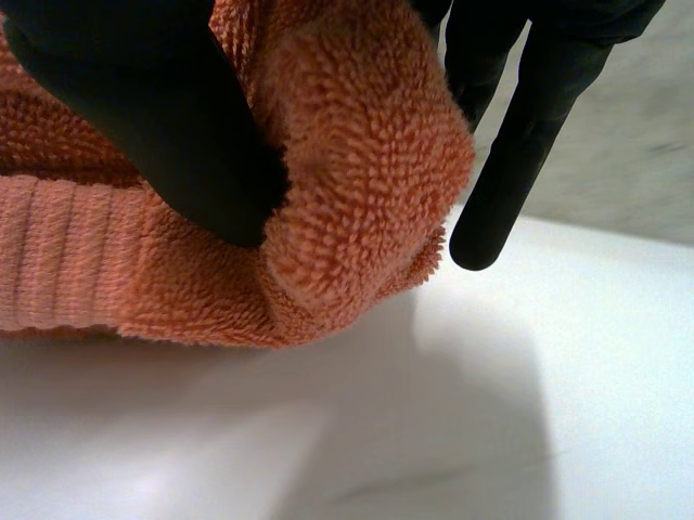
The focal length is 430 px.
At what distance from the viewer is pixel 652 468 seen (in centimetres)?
14.0

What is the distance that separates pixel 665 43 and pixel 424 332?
0.495m

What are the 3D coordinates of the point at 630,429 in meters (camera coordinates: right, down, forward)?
(0.107, 0.065, 0.157)

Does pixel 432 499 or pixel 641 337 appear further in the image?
pixel 641 337

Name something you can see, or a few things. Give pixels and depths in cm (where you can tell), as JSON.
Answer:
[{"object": "table", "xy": [488, 412], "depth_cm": 15.8}, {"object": "towel", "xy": [358, 161]}]

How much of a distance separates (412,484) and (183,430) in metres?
0.071

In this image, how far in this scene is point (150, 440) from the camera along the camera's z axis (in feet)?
0.417

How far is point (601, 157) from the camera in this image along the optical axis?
1.707ft

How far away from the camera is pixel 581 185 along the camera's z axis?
21.12 inches

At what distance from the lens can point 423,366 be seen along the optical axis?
179 millimetres

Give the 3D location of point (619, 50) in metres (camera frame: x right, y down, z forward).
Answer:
(0.317, -0.236, 0.484)

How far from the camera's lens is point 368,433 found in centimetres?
14.0

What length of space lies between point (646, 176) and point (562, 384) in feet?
1.483

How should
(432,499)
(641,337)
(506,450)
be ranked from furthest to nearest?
(641,337) → (506,450) → (432,499)

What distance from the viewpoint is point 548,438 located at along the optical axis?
148 millimetres

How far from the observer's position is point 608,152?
1.693 feet

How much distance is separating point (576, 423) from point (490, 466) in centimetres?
4.7
